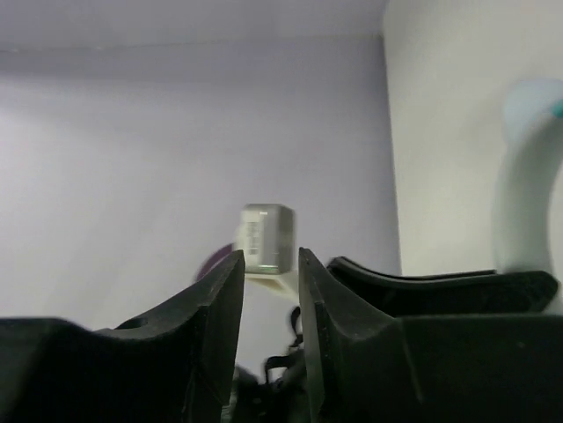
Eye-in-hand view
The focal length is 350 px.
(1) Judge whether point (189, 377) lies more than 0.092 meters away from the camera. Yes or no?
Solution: no
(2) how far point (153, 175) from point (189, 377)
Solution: 0.708 meters
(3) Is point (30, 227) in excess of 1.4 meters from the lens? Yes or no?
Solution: no
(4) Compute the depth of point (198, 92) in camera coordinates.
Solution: 0.741 meters
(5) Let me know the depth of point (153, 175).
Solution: 0.716 meters
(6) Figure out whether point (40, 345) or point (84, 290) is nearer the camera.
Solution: point (40, 345)
